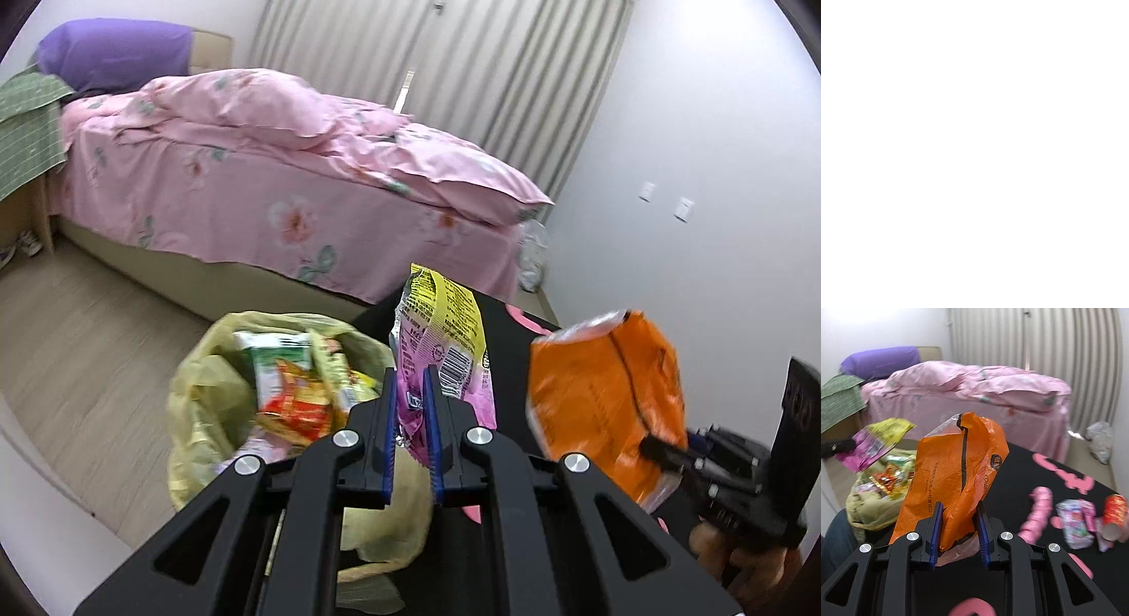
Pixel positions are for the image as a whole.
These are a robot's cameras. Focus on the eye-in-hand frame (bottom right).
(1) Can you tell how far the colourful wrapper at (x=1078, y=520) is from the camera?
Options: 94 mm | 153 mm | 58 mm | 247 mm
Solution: 247 mm
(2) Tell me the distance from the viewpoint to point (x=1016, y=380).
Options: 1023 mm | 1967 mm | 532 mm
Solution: 532 mm
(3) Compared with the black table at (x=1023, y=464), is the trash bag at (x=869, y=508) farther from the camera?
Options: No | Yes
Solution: No
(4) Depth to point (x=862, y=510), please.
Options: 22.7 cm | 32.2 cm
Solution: 22.7 cm
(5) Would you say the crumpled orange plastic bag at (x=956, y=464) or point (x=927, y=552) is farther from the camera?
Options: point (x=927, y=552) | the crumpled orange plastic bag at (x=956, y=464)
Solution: the crumpled orange plastic bag at (x=956, y=464)
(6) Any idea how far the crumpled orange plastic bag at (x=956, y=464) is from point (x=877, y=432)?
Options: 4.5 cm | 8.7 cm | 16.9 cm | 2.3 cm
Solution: 16.9 cm
